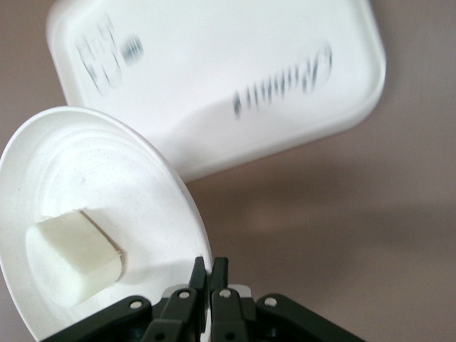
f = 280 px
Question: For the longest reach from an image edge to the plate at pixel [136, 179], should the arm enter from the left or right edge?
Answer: Right

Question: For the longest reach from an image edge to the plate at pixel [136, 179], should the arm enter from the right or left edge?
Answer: Right

